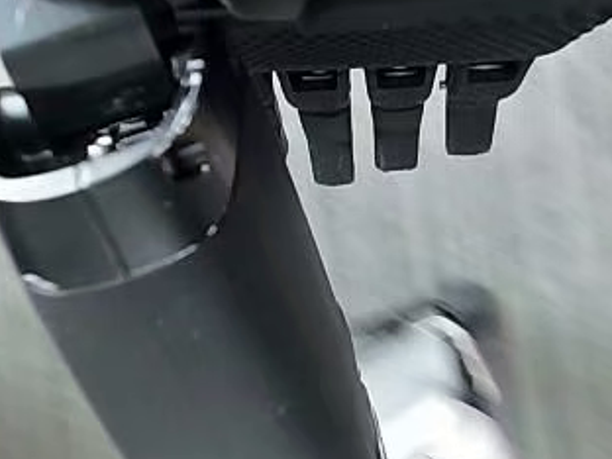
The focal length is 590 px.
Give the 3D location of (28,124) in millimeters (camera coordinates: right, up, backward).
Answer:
(-30, 12, -65)

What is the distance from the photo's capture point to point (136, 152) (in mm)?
60

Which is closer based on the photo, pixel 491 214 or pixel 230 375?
pixel 230 375

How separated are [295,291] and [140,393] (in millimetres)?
23

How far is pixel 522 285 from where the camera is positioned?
586mm

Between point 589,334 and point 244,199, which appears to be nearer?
point 244,199

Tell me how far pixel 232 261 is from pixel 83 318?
0.058ft

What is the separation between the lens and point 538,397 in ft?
1.906

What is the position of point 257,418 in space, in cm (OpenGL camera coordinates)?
(-0.6, -2.4, -7.5)

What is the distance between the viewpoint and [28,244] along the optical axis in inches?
2.46

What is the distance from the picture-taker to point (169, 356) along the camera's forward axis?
0.227 ft

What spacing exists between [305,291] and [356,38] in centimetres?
3.3

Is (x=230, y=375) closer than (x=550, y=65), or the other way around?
(x=230, y=375)

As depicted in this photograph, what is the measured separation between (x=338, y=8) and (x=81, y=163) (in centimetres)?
3.1

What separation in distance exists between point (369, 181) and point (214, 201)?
1.792 feet

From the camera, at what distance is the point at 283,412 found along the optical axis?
0.249ft

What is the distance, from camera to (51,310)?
6.7 cm

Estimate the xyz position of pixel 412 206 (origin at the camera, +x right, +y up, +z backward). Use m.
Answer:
(0.109, 0.023, -0.599)

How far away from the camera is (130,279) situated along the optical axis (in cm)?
6.4

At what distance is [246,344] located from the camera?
0.071 m
